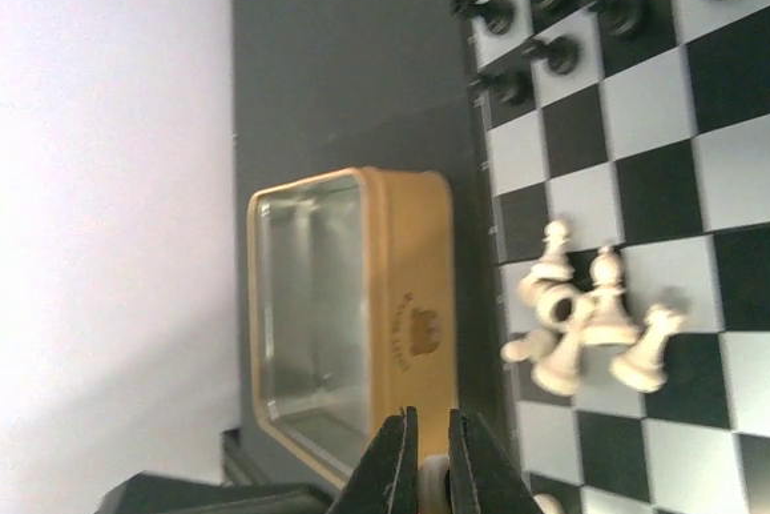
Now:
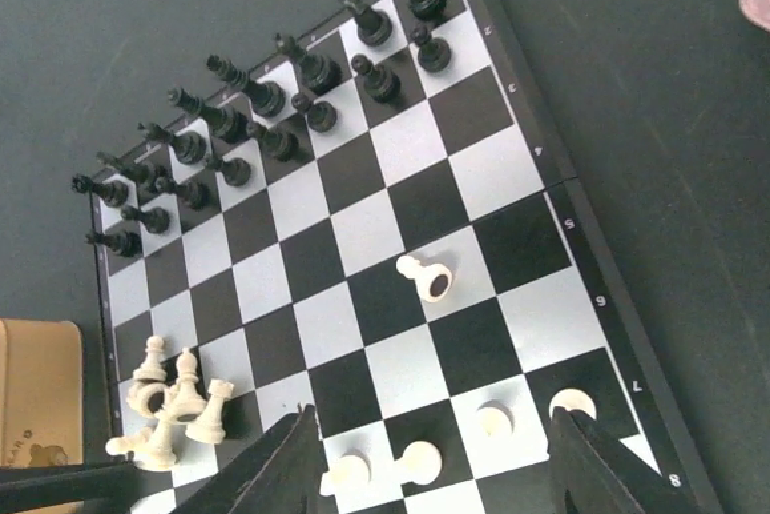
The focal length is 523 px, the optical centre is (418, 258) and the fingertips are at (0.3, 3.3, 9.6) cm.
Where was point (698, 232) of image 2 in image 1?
out of view
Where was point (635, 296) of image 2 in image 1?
out of view
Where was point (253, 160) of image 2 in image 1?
out of view
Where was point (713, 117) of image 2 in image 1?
out of view
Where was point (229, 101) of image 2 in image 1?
out of view
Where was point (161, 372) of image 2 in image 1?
[567, 270]
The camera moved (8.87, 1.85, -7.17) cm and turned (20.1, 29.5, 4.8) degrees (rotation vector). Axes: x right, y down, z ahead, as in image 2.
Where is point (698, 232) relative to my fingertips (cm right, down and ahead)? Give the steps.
Match in image 1: out of view, so can't triangulate
Depth ≈ 19.3 cm
Right of the camera ≈ 10.5 cm
Down from the camera ≈ -1.0 cm
From the fingertips = (right, down, depth) - fingertips = (10.5, -1.0, 19.3) - (0.3, 3.3, 9.6) = (10.2, -4.3, 9.7) cm
Between the fingers? no
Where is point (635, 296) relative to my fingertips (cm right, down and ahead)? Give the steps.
Match in image 1: out of view, so can't triangulate
Depth ≈ 19.9 cm
Right of the camera = (x - centre x) * depth / focal length = (635 - 418) * 19.9 / 523 = 8.3 cm
Down from the camera = (y - centre y) * depth / focal length = (296 - 258) * 19.9 / 523 = 1.4 cm
From the fingertips = (right, down, depth) - fingertips = (8.3, 1.4, 19.9) - (0.3, 3.3, 9.6) = (8.0, -1.9, 10.3) cm
Between the fingers? no
